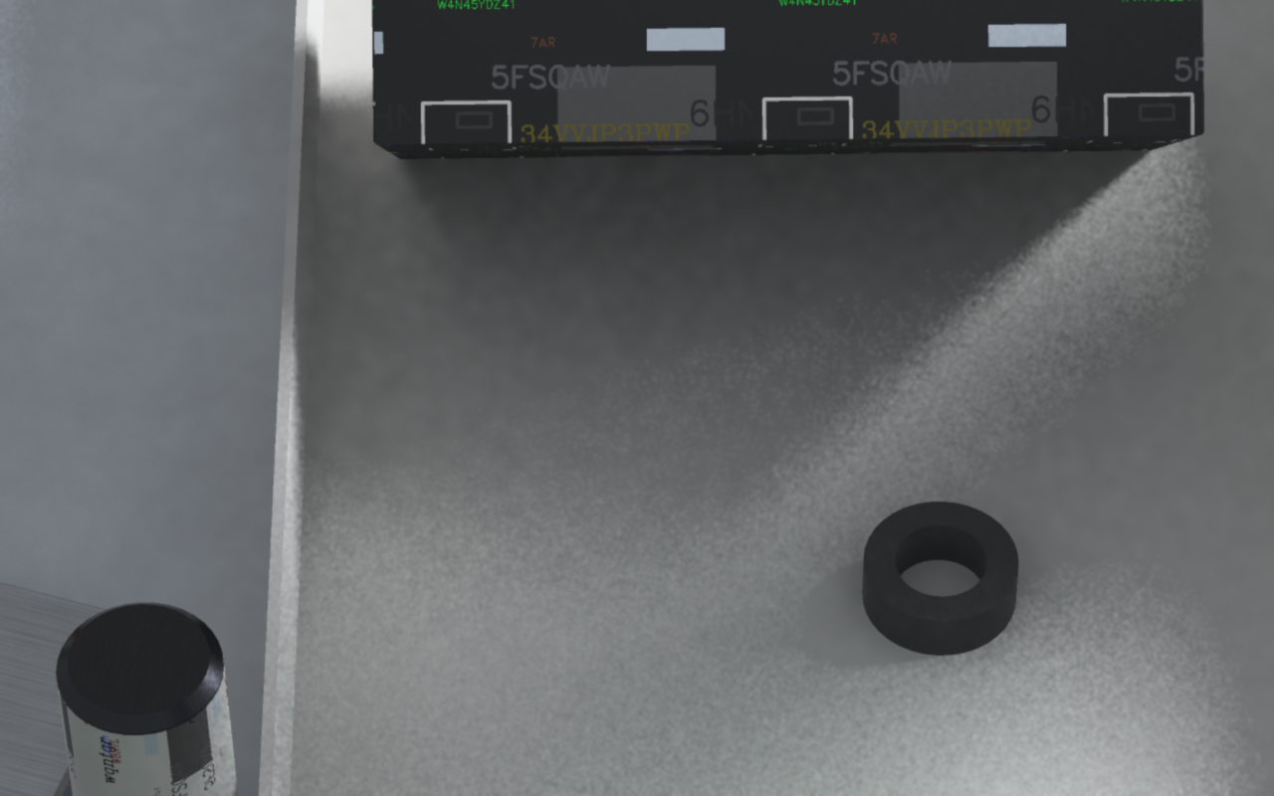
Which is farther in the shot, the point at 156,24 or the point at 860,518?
the point at 156,24

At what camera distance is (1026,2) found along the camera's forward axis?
1.86m

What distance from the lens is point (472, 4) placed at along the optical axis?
185.6 cm

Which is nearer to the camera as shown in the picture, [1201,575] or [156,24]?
[1201,575]

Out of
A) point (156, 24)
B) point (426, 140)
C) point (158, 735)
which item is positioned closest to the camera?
point (158, 735)

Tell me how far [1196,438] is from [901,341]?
0.11 meters

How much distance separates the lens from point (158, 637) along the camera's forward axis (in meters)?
1.73

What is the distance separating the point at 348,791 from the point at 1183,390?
34.5 cm

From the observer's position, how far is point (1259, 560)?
191.1 centimetres

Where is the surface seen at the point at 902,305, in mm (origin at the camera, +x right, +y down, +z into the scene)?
(97, -34, 1992)

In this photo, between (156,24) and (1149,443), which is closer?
(1149,443)

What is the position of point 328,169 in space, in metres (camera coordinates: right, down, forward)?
(-0.115, -0.086, 2.040)

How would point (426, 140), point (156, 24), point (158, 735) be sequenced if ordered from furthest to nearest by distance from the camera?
point (156, 24) > point (426, 140) > point (158, 735)

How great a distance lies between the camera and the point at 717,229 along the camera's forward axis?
6.621ft

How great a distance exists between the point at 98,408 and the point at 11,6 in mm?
212

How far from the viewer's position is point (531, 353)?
1.98 metres

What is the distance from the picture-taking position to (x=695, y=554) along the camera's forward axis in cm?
191.5

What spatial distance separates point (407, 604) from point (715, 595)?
0.352ft

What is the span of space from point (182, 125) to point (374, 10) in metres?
0.22

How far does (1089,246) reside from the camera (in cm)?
201.1

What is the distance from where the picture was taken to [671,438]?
1951mm

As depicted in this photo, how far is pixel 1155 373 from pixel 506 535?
245 mm

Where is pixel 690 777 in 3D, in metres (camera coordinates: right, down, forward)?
(0.018, 0.129, 1.850)
